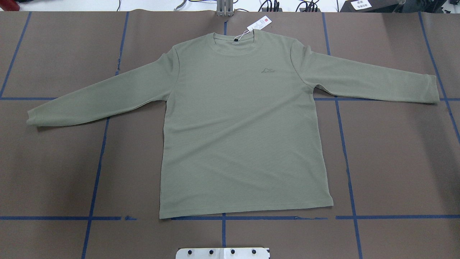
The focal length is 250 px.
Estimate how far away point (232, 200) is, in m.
0.77
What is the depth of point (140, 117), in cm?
86.9
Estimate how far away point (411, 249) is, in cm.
73.3
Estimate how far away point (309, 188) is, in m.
0.79
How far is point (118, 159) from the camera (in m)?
0.82
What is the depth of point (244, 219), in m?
0.76
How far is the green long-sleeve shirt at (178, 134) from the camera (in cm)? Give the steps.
Edges: (170, 52), (185, 217)
Physical size ~ 59.8 cm
Size in pixels = sqrt((185 - 170)**2 + (217 - 52)**2) = 166 px
Depth = focal length * physical size / size in pixels = 250 * 59.8 / 166 = 90.1 cm
